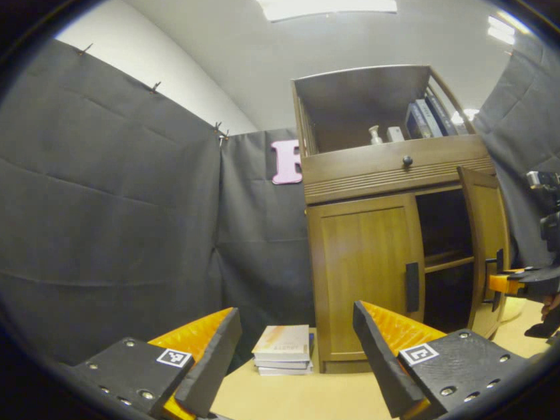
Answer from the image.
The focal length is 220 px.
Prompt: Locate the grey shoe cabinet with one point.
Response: I don't see any grey shoe cabinet in this image.

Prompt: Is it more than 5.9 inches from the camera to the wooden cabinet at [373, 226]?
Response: yes

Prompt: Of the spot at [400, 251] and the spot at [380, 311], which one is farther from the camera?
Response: That's the spot at [400, 251].

